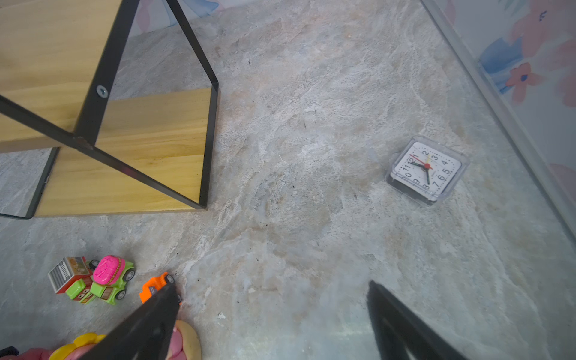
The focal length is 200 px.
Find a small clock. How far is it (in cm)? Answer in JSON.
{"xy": [424, 174], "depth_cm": 22.3}
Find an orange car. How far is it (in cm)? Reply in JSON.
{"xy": [153, 284], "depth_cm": 23.2}
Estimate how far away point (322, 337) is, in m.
0.210
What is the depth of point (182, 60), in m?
0.394
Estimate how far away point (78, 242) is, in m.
0.294
